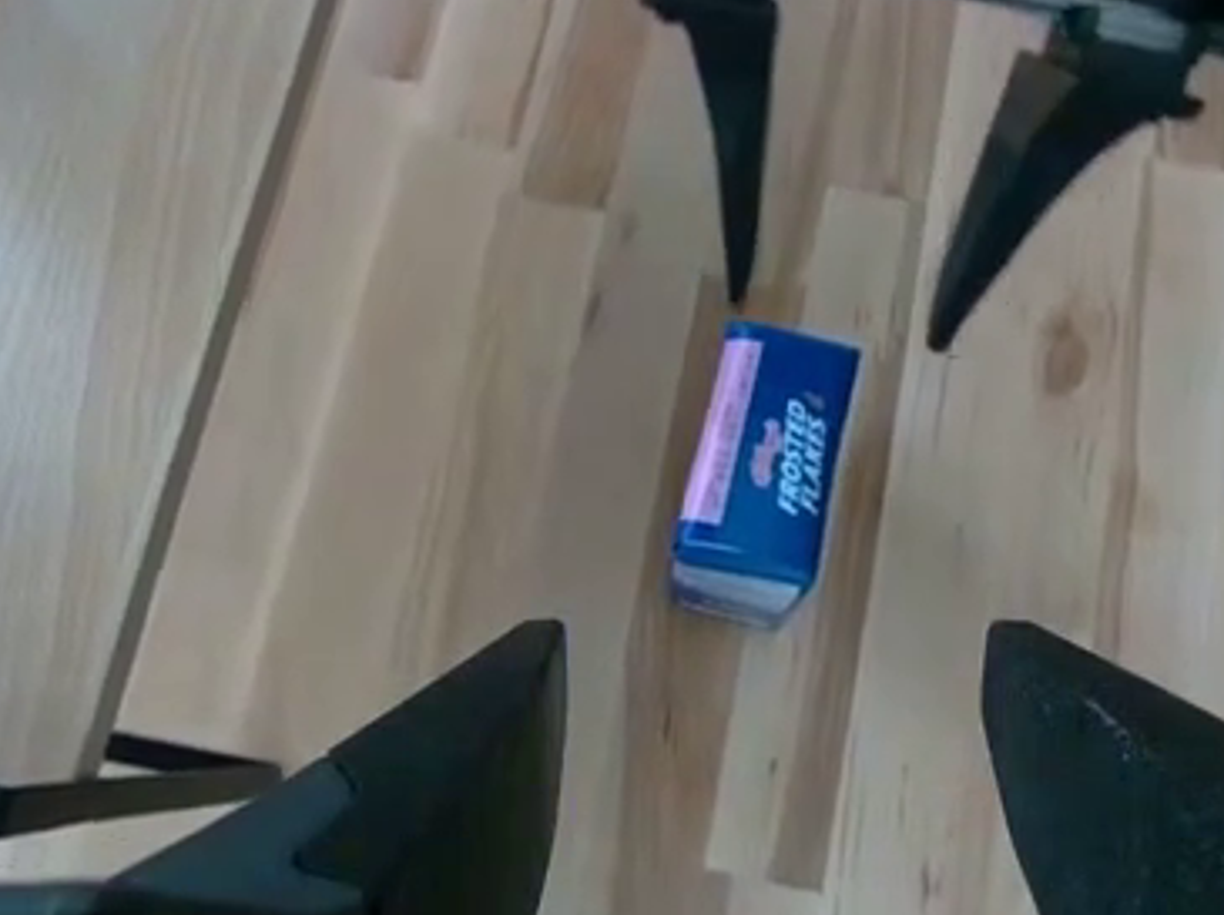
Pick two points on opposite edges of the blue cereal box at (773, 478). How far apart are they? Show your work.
True size ≈ 3.8 cm
Opposite edges: (696, 459), (829, 492)
Size in pixels = √((829 − 696)² + (492 − 459)²) = 137 px
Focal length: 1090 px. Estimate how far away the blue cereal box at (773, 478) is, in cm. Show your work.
Depth = focal length × true size / size in pixels = 1090 × 3.8 / 137 = 30.2 cm
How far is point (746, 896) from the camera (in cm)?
39.8
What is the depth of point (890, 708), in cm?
41.4
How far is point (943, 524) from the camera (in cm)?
43.0
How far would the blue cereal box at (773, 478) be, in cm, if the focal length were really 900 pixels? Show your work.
Depth = focal length × true size / size in pixels = 900 × 3.8 / 137 = 25.0 cm
